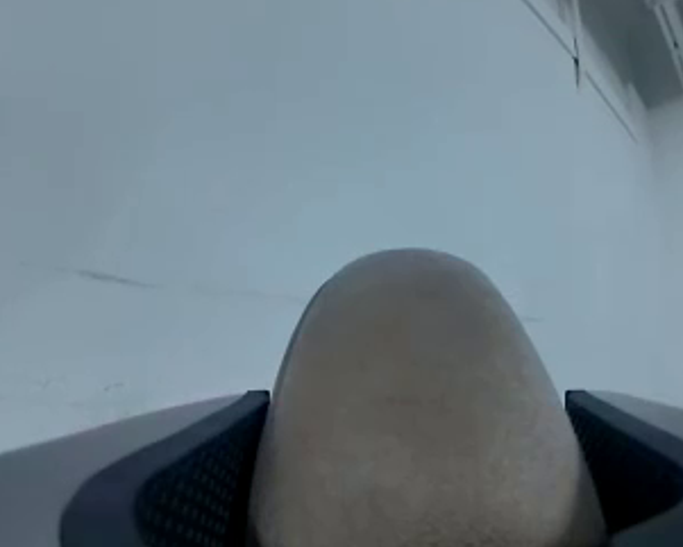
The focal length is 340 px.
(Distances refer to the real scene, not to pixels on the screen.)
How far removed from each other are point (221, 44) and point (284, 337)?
436mm

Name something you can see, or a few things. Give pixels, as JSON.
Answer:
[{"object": "case", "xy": [418, 516]}]

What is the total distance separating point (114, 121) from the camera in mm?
386

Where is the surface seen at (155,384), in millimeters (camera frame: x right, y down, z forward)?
(-239, 142, 423)

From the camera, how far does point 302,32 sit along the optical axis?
19.55 inches

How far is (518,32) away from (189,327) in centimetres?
114.1

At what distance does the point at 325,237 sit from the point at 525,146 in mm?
654

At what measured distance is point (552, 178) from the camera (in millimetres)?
878

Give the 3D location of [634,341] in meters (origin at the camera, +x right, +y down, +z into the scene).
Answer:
(1.388, 0.371, 1.282)

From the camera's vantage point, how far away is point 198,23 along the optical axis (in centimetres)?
41.9

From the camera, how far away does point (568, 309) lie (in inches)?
36.18

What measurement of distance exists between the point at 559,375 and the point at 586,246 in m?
0.467

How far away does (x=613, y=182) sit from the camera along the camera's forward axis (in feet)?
3.801

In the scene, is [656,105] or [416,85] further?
[656,105]

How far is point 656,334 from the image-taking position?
59.21 inches

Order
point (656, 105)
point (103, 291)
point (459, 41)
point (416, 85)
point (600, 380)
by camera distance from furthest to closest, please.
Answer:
point (656, 105) → point (600, 380) → point (459, 41) → point (416, 85) → point (103, 291)

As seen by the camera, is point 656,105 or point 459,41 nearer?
point 459,41

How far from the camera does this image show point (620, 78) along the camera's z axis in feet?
4.527
